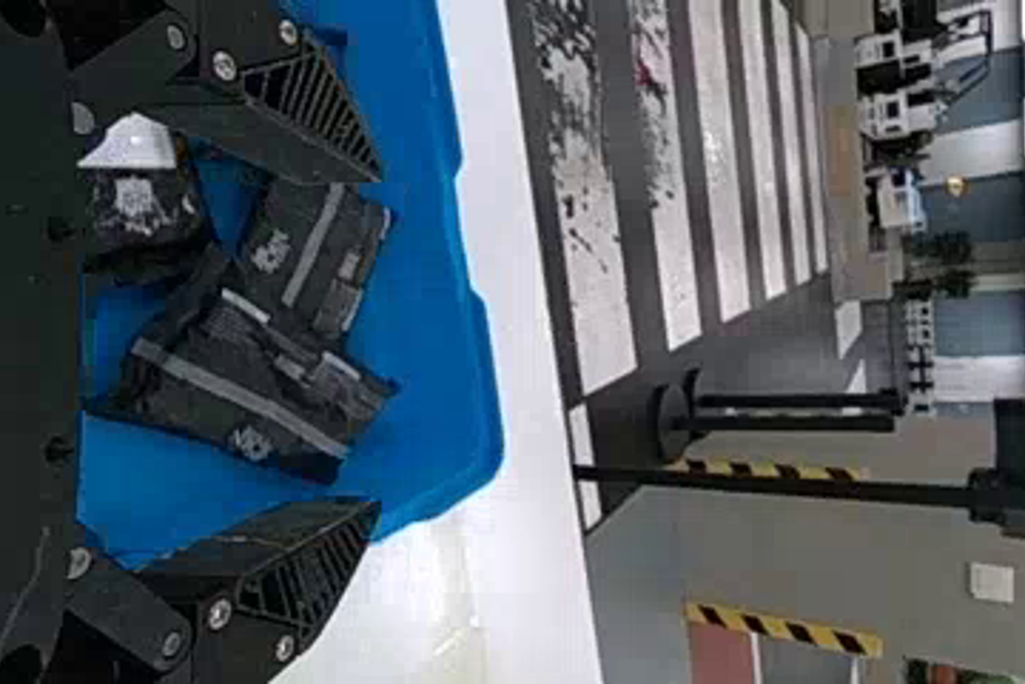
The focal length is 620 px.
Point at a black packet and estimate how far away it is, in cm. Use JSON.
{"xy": [234, 380], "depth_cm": 29.6}
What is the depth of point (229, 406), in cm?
29.7
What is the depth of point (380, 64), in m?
0.376
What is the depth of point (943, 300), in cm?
1185.8
